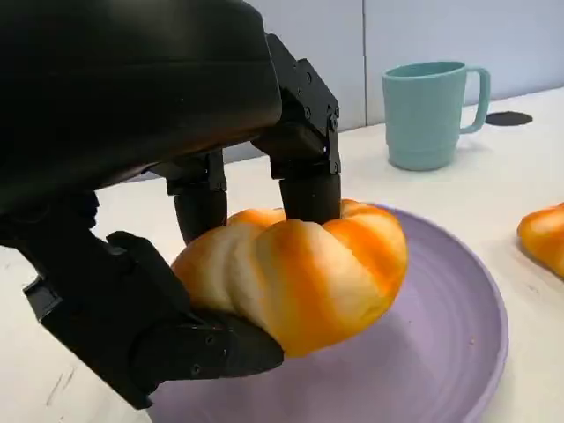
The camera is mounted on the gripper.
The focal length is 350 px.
> The spot at (382, 166) is how far from the camera?
A: 0.405m B: 1.608m C: 0.807m
A
> Guess how far the spot at (178, 67) is from the lens.
A: 0.091m B: 0.064m
B
> In this picture, how far from the camera is the spot at (543, 138)?
A: 2.712m B: 0.764m C: 1.439m D: 0.405m
D
> So how far away from us is the spot at (534, 274) in this picture?
A: 0.226m B: 0.455m C: 0.920m D: 1.857m
A
> I'm checking: the spot at (493, 374) further than 0.3m from the camera?
A: No B: Yes
A
